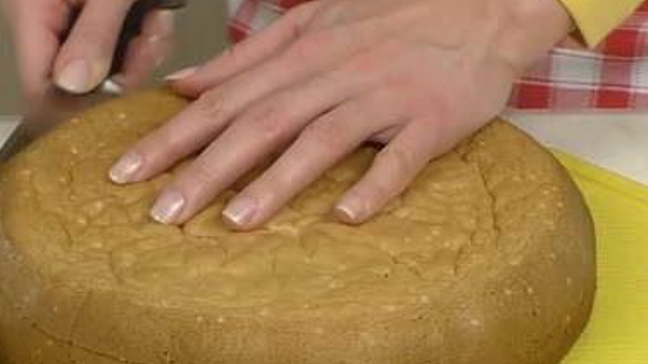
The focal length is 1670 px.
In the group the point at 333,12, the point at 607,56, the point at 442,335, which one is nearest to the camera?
the point at 442,335

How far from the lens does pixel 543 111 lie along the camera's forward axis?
1.06m

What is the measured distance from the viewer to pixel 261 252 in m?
0.76

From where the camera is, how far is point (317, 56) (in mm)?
869

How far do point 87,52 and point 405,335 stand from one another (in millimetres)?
297

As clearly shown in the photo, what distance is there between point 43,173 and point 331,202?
5.7 inches

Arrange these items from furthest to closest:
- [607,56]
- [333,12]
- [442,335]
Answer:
[607,56], [333,12], [442,335]

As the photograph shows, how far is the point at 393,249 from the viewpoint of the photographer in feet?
2.51

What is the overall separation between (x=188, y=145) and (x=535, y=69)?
37 cm

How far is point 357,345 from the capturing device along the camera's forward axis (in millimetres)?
711

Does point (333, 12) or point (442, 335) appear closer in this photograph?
point (442, 335)

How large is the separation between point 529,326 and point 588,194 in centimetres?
21

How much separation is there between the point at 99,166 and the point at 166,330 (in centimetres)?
15

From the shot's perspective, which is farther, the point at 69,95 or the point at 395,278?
the point at 69,95

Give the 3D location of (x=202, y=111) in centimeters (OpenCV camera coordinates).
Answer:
(-6, -4, 84)

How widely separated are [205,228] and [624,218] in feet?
0.86

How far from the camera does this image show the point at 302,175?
0.81 m

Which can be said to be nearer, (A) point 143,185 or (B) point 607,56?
(A) point 143,185

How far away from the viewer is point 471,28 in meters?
0.88

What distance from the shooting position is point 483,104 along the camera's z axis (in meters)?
0.87

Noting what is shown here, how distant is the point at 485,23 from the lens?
0.89 meters

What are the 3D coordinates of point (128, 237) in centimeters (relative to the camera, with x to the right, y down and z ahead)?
(-9, 3, 77)

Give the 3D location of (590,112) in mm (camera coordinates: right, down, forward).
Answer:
(167, -43, 1049)
